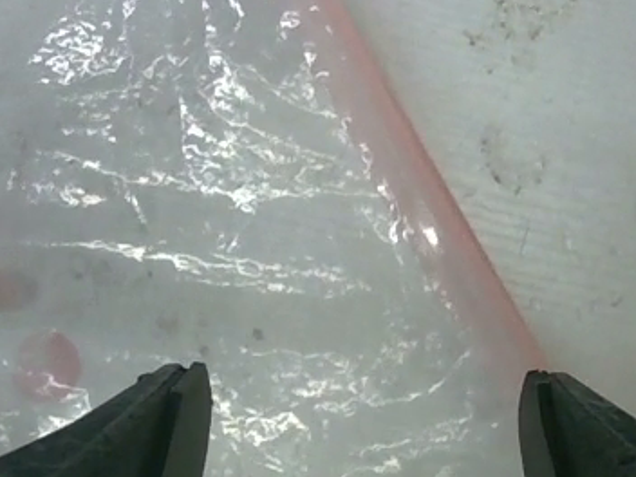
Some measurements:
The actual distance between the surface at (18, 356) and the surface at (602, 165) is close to 0.22 m.
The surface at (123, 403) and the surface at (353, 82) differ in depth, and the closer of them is the surface at (123, 403).
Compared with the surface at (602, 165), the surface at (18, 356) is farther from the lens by 0.04 m.
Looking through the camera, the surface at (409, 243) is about 0.26 m away.
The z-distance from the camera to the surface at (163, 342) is 0.28 m.
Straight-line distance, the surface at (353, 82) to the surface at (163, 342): 0.11 m.
